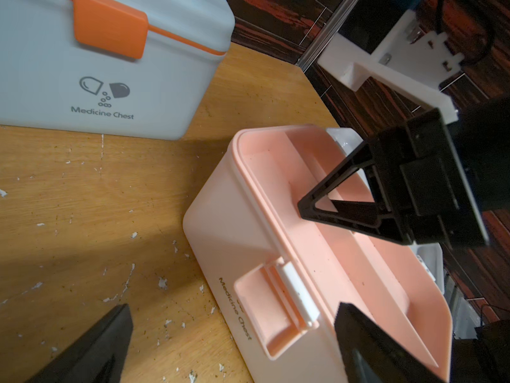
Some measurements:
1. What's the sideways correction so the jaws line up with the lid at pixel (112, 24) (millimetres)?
82 millimetres to the left, roughly.
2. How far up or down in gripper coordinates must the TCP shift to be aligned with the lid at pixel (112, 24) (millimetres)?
It's 120 millimetres up in the gripper's frame.
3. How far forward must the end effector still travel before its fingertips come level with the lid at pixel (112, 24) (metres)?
0.123 metres along the approach axis.
